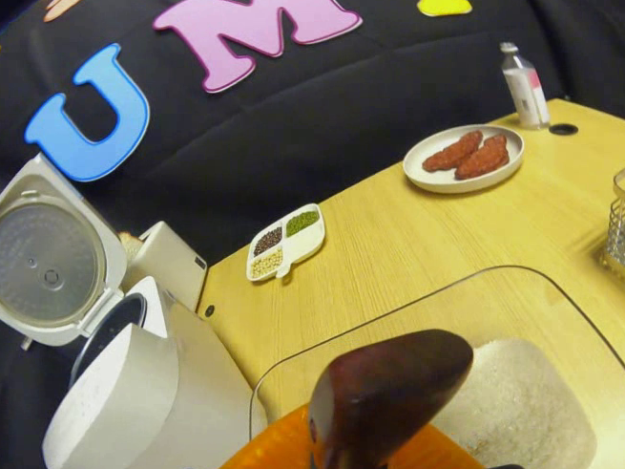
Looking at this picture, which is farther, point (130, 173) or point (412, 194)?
point (130, 173)

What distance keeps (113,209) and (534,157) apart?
2.755ft

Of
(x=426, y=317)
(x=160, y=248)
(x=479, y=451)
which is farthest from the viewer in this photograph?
(x=160, y=248)

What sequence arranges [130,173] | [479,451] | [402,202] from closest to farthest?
[479,451] → [402,202] → [130,173]

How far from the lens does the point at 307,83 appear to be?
55.5 cm

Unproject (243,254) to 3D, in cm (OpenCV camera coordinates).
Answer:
(-13.6, 4.3, 59.4)

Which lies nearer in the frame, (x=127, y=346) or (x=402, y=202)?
(x=127, y=346)

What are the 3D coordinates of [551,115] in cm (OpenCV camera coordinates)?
(45.1, -28.8, 42.0)

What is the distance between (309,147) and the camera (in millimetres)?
625

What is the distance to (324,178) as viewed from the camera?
665 millimetres

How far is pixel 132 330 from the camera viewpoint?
6.90 inches

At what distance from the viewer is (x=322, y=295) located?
0.373 meters

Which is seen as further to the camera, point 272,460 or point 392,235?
point 392,235

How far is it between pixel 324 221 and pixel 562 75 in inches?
35.20

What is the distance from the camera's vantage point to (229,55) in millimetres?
498

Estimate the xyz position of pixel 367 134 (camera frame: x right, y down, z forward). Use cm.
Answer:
(11.4, -24.9, 62.5)

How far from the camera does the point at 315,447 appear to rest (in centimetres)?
7.7

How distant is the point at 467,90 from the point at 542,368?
695 millimetres

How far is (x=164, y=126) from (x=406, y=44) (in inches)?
21.30

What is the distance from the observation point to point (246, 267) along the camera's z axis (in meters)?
0.543

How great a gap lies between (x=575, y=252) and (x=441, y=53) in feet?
1.937

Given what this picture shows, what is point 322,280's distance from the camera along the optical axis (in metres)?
0.399

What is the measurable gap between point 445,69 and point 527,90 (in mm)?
257
